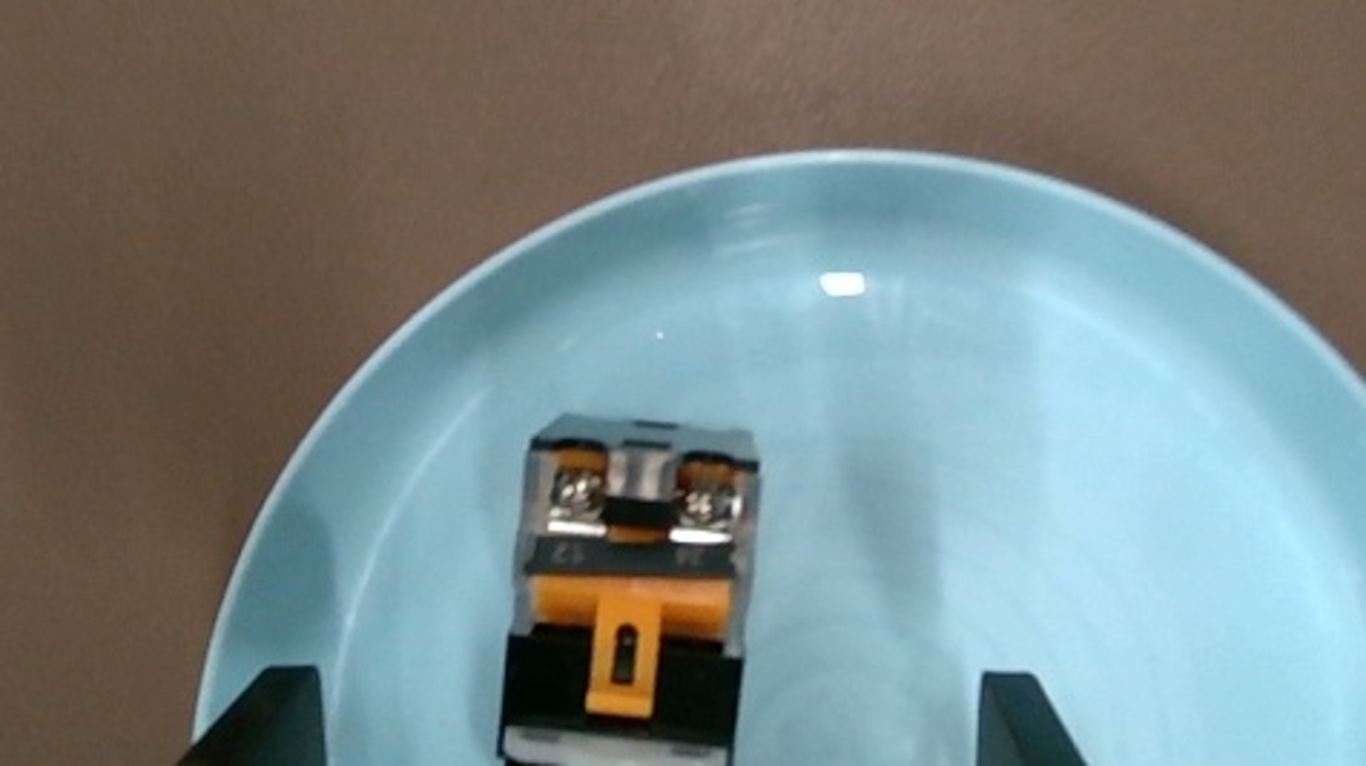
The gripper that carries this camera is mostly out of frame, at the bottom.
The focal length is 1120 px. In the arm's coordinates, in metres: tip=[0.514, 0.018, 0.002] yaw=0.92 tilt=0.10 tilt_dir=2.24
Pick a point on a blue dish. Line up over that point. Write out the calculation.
Blue dish: at (1175, 474)
Spot straight below the gripper: (651, 733)
Offset right in the image ≈ 0.079 m
Offset up in the image ≈ 0.036 m
Image right, in the arm's axes = (cos(yaw), sin(yaw)) = (cos(0.92), sin(0.92)) = (0.606, 0.796)
Image up, in the arm's axes = (-sin(yaw), cos(yaw)) = (-0.796, 0.606)
Move = offset right × image right + offset up × image up = 0.079 × (0.606, 0.796) + 0.036 × (-0.796, 0.606) = (0.019, 0.085) m
New position = tip + move = (0.514, 0.018) + (0.019, 0.085) = (0.533, 0.103) m
Length of the move = √(0.019² + 0.085²) = 0.087 m
Lined up before the move (within 0.02 m)? 0.087 ≥ 0.02, so no
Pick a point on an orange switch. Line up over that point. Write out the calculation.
Orange switch: at (627, 675)
Spot straight below the gripper: (651, 733)
Offset right in the image ≈ -0.001 m
Offset up in the image ≈ 0.017 m
Image right, in the arm's axes = (cos(yaw), sin(yaw)) = (cos(0.92), sin(0.92)) = (0.606, 0.796)
Image up, in the arm's axes = (-sin(yaw), cos(yaw)) = (-0.796, 0.606)
Move = offset right × image right + offset up × image up = -0.001 × (0.606, 0.796) + 0.017 × (-0.796, 0.606) = (-0.014, 0.010) m
New position = tip + move = (0.514, 0.018) + (-0.014, 0.010) = (0.500, 0.028) m
Length of the move = √((-0.014)² + 0.010²) = 0.017 m
Lined up before the move (within 0.02 m)? 0.017 < 0.02, so yes
